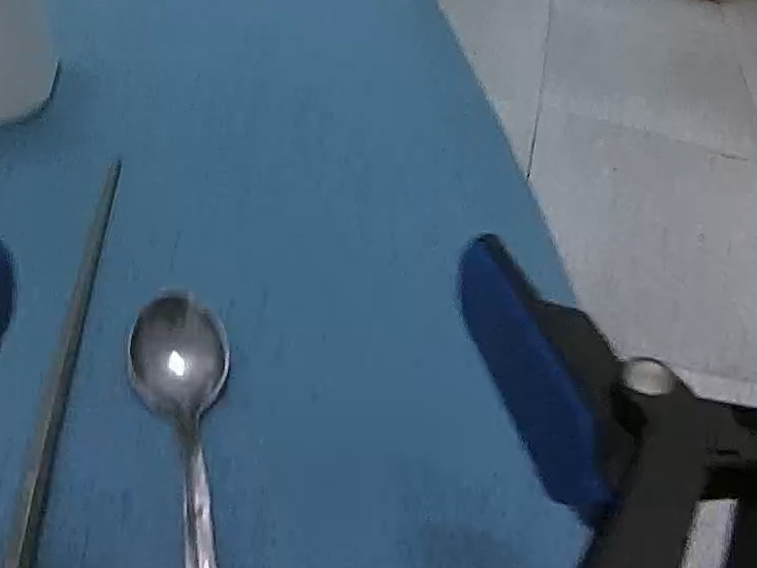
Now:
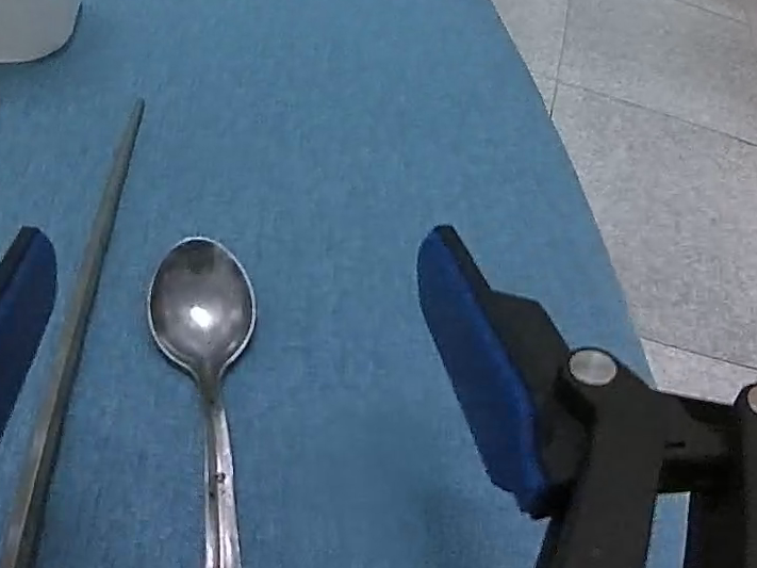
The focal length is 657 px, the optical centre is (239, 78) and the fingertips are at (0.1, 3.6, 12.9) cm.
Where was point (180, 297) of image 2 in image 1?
[158, 347]
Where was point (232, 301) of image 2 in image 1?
[206, 349]
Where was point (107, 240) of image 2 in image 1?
[88, 295]
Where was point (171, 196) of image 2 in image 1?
[148, 250]
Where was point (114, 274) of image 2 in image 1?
[96, 327]
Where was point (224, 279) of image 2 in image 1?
[197, 329]
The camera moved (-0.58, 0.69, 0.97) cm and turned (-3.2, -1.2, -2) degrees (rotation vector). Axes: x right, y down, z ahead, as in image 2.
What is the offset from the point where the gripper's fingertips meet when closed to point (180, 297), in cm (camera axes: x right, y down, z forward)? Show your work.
Match in image 1: (158, 347)
Lens distortion: too large to triangulate
Estimated depth ≈ 16.8 cm
Right of the camera ≈ -1.6 cm
Down from the camera ≈ 5.9 cm
From the fingertips = (right, down, depth) - fingertips = (-1.6, 5.9, 16.8) - (0.1, 3.6, 12.9) = (-1.7, 2.3, 3.9) cm
Between the fingers? no
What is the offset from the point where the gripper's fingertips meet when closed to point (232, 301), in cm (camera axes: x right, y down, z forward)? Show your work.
Match in image 1: (206, 349)
Lens distortion: too large to triangulate
Estimated depth ≈ 16.7 cm
Right of the camera ≈ -0.2 cm
Down from the camera ≈ 5.9 cm
From the fingertips = (right, down, depth) - fingertips = (-0.2, 5.9, 16.7) - (0.1, 3.6, 12.9) = (-0.3, 2.3, 3.8) cm
Between the fingers? no
